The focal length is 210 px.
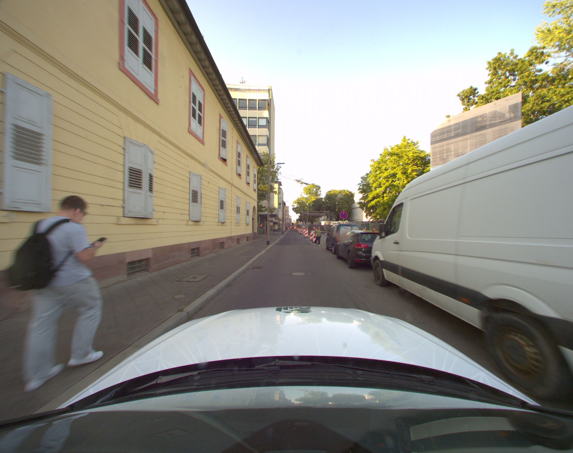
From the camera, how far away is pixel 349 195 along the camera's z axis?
7351 centimetres

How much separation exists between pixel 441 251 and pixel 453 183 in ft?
3.23

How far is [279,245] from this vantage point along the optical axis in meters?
19.0

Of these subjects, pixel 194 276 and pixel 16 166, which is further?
pixel 194 276

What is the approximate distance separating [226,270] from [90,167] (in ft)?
14.2

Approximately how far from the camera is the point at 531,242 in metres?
1.96

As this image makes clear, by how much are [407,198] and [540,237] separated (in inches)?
102

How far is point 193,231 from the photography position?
929 cm

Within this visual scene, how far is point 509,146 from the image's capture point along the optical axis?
2.33 metres

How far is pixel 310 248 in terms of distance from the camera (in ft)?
49.7

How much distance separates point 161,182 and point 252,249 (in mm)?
7707

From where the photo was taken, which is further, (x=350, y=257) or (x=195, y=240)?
(x=195, y=240)

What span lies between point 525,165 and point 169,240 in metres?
8.56

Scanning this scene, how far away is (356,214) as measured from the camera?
70.3 metres

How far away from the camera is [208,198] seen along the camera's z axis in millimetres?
10858

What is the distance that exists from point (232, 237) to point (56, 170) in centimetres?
1147

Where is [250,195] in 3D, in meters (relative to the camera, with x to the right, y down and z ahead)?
(-3.94, -2.88, 21.19)

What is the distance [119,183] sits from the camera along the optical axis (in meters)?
5.34

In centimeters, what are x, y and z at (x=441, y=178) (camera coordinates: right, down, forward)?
(240, -73, 341)

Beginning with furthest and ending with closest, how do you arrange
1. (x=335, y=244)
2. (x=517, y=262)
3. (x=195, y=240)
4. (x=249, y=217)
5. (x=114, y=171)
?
(x=249, y=217) > (x=335, y=244) > (x=195, y=240) > (x=114, y=171) > (x=517, y=262)

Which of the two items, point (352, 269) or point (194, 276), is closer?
point (194, 276)

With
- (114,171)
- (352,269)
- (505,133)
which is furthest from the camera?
(352,269)

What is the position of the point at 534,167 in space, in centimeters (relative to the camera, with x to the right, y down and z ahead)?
(230, -53, 202)
